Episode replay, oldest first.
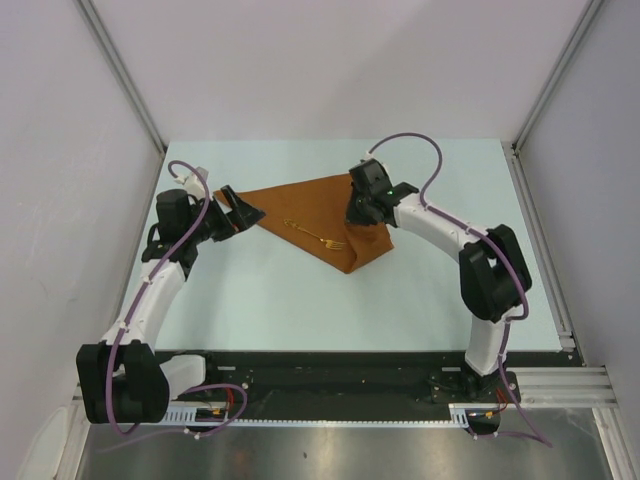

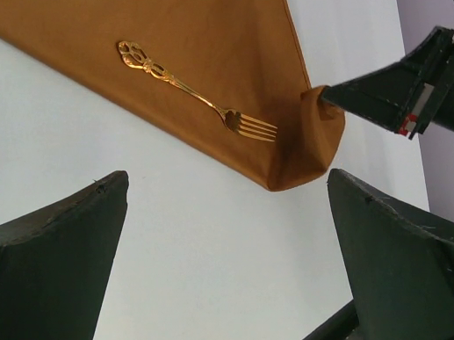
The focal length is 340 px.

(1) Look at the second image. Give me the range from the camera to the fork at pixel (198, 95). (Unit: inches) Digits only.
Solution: 14.8
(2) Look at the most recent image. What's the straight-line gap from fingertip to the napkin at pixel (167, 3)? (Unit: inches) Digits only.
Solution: 11.0
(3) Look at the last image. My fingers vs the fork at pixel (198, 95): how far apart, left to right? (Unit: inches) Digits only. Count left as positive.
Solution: 1.3
